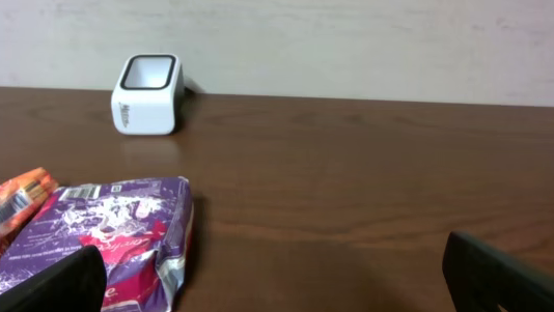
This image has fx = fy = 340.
Question: Is the camera more than 32cm away from the spot at (511, 114)?
(A) No
(B) Yes
Answer: (B)

Question: Give the depth of the spot at (198, 305) relative to the camera.
(A) 17cm
(B) 26cm
Answer: (B)

Question: Estimate the distance from the camera to the spot at (178, 121).
(A) 17cm
(B) 10cm
(C) 29cm
(D) 51cm
Answer: (D)

Question: is the spot at (382, 46) closer than 37cm to the camera
(A) No
(B) Yes
Answer: (A)

Question: How far back from the lens is the spot at (489, 207)?
(A) 36cm
(B) 17cm
(C) 75cm
(D) 8cm
Answer: (A)

Question: Give the depth of the spot at (2, 10) relative to the camera.
(A) 55cm
(B) 78cm
(C) 155cm
(D) 110cm
Answer: (A)

